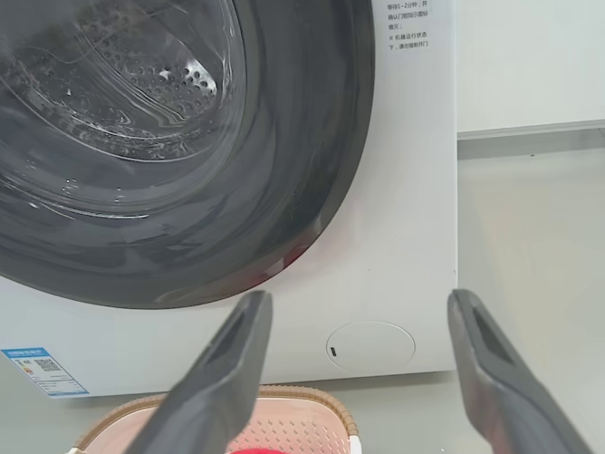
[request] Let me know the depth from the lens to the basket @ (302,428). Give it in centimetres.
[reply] 45.3 cm.
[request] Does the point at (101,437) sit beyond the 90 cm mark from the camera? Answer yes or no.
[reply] No.
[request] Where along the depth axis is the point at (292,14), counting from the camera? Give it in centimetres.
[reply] 35.4 cm.
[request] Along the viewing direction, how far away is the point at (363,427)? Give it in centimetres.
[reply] 55.8 cm.
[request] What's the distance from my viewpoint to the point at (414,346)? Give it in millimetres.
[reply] 555 mm.
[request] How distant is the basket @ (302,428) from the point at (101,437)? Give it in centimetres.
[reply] 20.7 cm.
